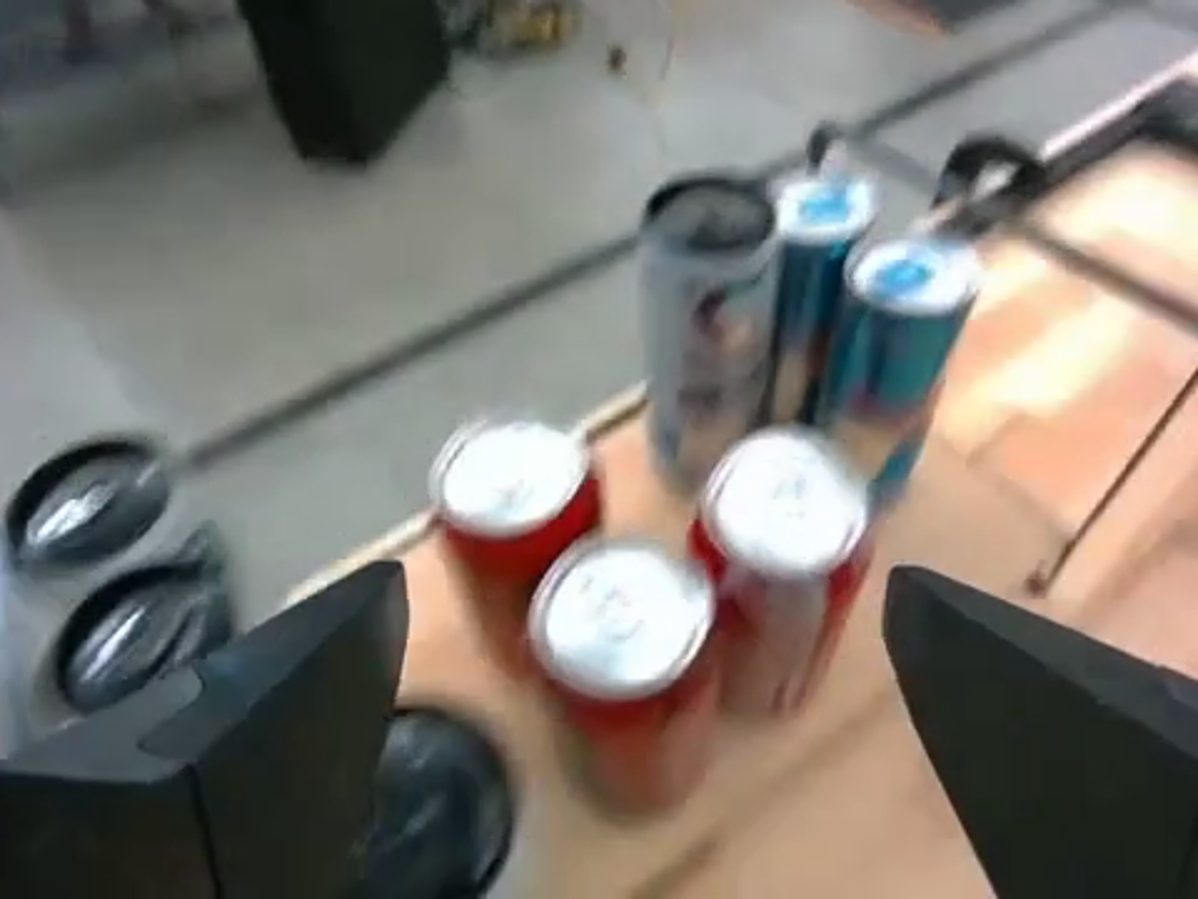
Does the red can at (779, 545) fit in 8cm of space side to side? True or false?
True.
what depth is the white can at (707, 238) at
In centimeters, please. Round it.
Approx. 31cm.
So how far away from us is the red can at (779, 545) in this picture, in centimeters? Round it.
Approx. 26cm.
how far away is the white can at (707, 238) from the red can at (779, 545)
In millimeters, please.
Approx. 127mm.
